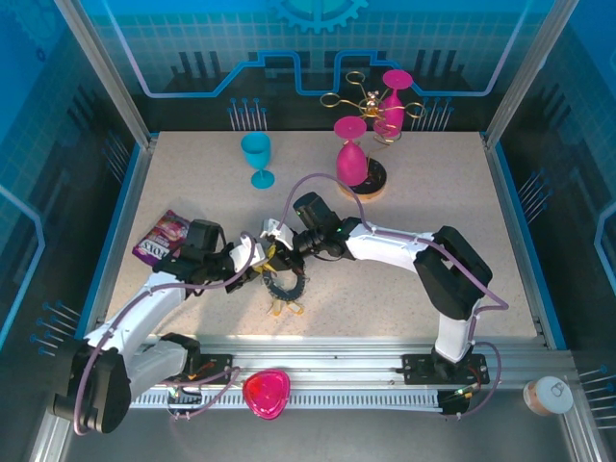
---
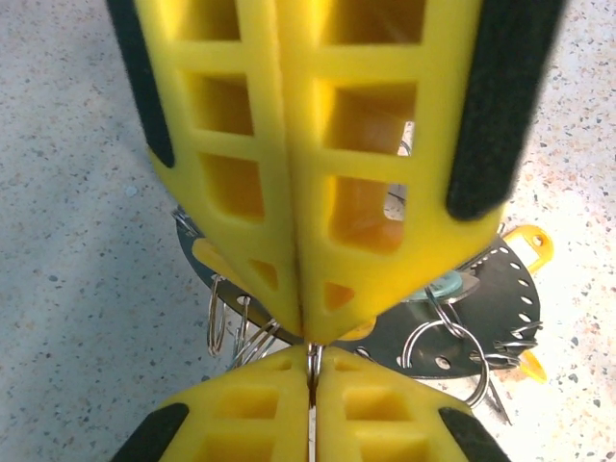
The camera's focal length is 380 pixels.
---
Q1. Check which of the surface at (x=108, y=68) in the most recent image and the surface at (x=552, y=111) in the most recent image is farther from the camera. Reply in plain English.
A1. That would be the surface at (x=108, y=68) in the most recent image.

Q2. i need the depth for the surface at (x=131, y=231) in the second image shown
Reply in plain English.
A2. About 0.212 m from the camera.

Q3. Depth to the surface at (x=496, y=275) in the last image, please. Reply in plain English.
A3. Somewhere near 0.184 m.

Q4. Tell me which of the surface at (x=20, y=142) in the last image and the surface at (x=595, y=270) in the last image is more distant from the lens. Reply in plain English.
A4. I'd go with the surface at (x=20, y=142) in the last image.

